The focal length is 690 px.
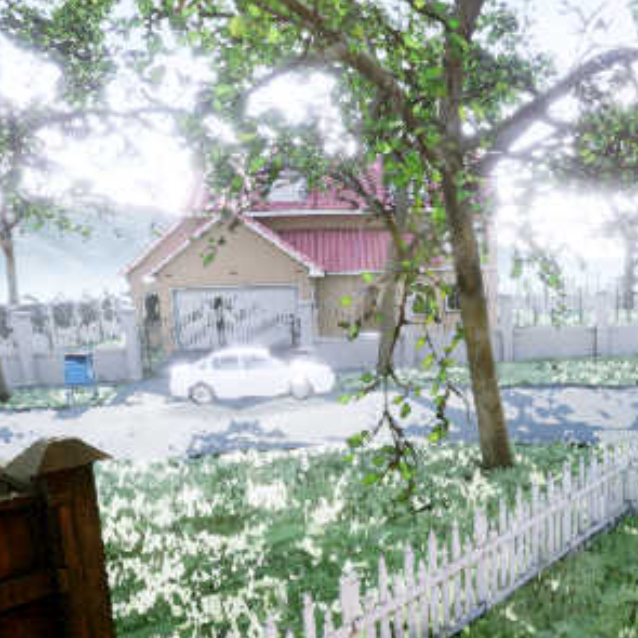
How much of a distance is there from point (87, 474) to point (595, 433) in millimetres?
12331

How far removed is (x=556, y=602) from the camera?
6.16 meters

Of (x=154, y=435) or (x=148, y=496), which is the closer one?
(x=148, y=496)

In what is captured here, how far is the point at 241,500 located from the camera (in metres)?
11.2

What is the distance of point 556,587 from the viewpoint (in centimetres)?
663

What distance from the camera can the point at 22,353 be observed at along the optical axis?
26.0m

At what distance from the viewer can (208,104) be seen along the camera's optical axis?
26275 millimetres

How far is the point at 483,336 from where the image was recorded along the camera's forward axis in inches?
444

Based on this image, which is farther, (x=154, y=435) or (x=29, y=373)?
(x=29, y=373)

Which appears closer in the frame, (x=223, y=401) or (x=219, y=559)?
(x=219, y=559)

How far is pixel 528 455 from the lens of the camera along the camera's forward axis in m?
12.0

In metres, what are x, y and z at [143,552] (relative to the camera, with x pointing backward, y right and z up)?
(-9.06, -2.12, -2.98)

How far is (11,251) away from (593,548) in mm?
43881

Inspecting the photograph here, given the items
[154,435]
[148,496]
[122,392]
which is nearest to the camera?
[148,496]

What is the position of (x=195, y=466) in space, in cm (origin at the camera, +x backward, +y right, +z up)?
(-1341, -219, -281)

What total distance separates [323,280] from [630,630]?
28.7 m

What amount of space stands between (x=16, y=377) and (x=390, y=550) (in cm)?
2108

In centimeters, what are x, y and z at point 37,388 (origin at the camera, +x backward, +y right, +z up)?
(-2531, -899, -251)

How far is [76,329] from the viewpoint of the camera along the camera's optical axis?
39.5 metres

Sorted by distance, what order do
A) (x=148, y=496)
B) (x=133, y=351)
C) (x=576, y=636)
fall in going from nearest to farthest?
(x=576, y=636), (x=148, y=496), (x=133, y=351)

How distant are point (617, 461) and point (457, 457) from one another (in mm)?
4545

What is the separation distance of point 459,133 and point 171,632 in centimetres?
800

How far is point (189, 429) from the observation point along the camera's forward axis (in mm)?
17384
